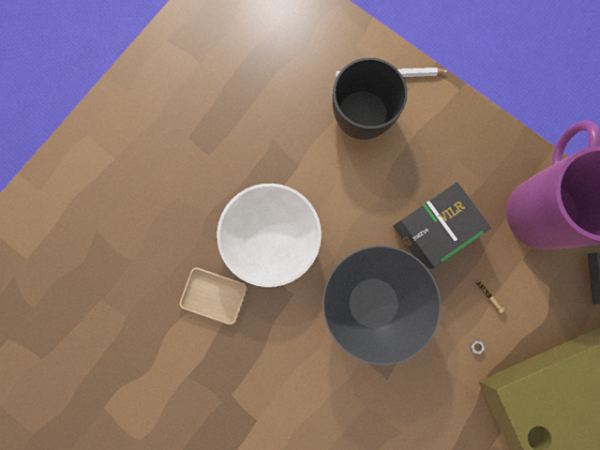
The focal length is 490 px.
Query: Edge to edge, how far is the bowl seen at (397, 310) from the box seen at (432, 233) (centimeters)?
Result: 1.2
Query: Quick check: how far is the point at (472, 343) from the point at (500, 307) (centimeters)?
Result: 5.0
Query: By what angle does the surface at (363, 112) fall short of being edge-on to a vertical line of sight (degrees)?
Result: 90
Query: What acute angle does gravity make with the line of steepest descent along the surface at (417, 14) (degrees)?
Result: 90
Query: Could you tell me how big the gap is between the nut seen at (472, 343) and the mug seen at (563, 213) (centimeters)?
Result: 12.1
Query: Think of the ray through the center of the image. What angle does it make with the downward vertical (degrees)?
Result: 8
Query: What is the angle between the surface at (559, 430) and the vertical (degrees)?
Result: 90
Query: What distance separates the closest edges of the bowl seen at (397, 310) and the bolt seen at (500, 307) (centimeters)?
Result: 7.0
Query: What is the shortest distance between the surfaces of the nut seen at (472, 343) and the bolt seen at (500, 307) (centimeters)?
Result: 3.7
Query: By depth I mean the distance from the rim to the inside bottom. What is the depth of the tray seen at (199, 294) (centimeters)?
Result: 0.8
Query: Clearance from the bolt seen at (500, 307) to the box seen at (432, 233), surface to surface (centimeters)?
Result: 4.3
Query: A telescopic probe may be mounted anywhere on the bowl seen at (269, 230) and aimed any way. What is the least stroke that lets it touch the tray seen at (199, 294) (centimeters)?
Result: 1.6
